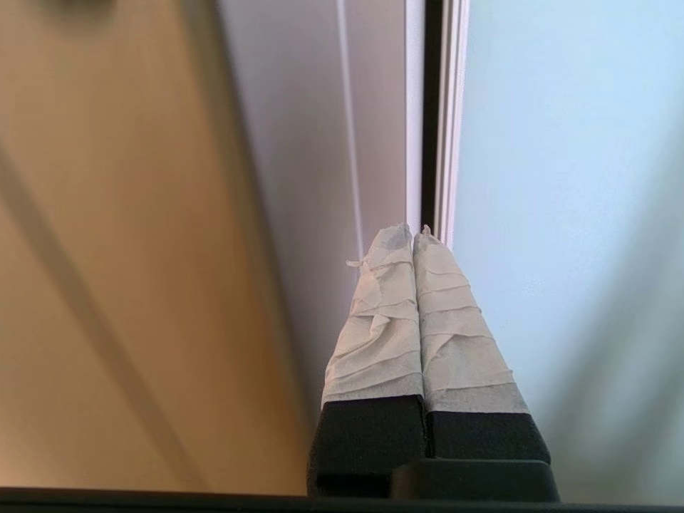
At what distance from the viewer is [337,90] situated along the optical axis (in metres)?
0.348

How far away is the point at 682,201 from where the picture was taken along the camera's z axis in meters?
0.420

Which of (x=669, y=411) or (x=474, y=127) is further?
(x=669, y=411)

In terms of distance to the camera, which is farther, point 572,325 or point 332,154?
point 572,325

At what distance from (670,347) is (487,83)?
39.7 cm

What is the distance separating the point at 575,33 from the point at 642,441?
1.936 ft

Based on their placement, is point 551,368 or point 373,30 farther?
point 551,368

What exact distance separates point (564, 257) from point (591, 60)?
19.6 centimetres

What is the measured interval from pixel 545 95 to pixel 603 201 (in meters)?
0.124

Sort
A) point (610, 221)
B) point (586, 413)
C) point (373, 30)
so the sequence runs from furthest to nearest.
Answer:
point (586, 413)
point (610, 221)
point (373, 30)

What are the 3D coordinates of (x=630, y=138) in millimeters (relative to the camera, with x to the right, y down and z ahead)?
(249, -102, 393)

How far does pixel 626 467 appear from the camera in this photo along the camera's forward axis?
69.6 centimetres

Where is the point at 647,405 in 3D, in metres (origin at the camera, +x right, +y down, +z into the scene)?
(0.408, 0.200, 0.600)

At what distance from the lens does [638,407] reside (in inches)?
23.86

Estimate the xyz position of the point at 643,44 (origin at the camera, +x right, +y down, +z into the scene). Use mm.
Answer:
(231, -163, 349)

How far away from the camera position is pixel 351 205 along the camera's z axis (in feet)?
1.349

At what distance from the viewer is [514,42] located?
0.361 metres

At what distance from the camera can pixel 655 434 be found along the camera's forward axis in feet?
2.088

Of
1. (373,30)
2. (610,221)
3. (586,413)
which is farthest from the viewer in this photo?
(586,413)

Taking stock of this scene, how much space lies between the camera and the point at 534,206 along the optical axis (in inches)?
17.51

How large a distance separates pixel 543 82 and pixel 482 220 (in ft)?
0.456

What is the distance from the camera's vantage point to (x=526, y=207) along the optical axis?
44.6cm

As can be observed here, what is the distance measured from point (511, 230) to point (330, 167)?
0.201m
